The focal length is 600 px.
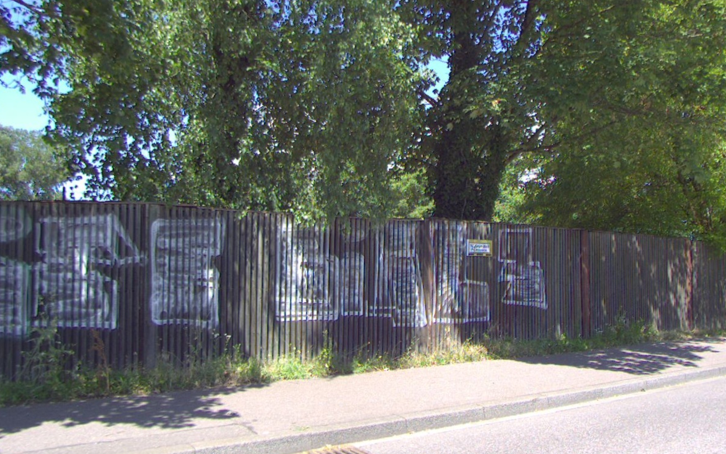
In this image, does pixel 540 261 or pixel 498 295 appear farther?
pixel 540 261

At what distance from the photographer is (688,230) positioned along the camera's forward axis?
1466 cm

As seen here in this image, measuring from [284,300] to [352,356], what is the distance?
115cm

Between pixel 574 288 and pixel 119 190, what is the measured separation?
8043mm

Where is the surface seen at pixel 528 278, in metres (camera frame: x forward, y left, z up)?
(10.47, -2.83, -0.86)

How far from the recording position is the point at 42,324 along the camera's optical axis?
6.35 m

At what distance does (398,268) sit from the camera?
883 centimetres

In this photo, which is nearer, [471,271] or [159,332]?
[159,332]

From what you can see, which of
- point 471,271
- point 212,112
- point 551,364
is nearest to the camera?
point 212,112

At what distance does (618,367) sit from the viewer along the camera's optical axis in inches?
331

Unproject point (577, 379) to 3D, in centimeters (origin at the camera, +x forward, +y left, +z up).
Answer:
(741, -261, -180)

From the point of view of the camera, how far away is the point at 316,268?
26.5 ft

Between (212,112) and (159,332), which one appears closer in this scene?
(159,332)

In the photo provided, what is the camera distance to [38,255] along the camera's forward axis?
248 inches

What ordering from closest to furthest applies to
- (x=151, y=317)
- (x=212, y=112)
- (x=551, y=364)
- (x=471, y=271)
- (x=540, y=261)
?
(x=151, y=317), (x=212, y=112), (x=551, y=364), (x=471, y=271), (x=540, y=261)

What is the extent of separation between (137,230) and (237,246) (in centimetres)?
122

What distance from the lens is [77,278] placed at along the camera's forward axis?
258 inches

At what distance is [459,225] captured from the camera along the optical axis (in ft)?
31.1

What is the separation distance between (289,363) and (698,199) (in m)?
12.0

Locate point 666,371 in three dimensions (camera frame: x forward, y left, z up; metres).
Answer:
(8.28, -4.11, -1.89)

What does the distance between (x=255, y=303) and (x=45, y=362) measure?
249cm

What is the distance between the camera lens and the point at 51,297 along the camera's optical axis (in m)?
6.26

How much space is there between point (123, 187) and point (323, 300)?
9.70ft
